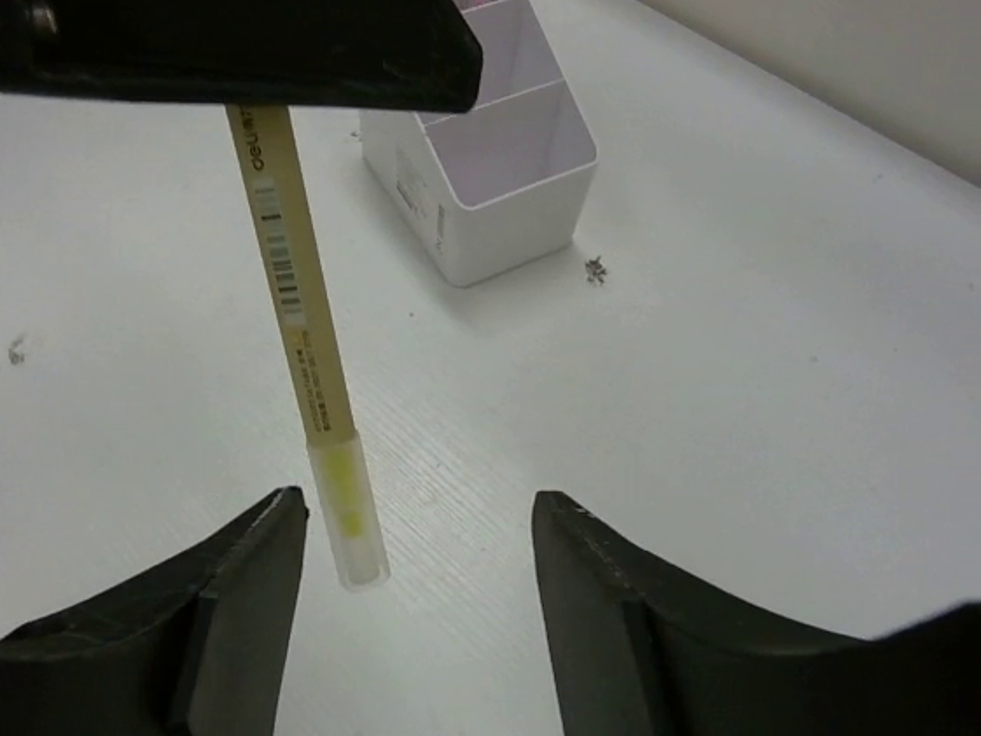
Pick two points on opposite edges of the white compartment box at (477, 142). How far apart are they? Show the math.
Physical size ≈ 12.7 cm
Opposite edges: (385, 185), (573, 99)
Size in pixels = √((573 - 385)² + (185 - 99)²) = 207 px
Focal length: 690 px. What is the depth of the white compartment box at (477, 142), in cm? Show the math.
Distance from the camera = focal length · physical size / size in pixels = 690 · 12.7 / 207 = 42.3 cm
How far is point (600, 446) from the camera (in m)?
0.377
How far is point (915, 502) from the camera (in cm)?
36.3
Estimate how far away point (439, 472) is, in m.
0.368
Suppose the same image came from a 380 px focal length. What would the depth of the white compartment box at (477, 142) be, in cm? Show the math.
Distance from the camera = focal length · physical size / size in pixels = 380 · 12.7 / 207 = 23.3 cm
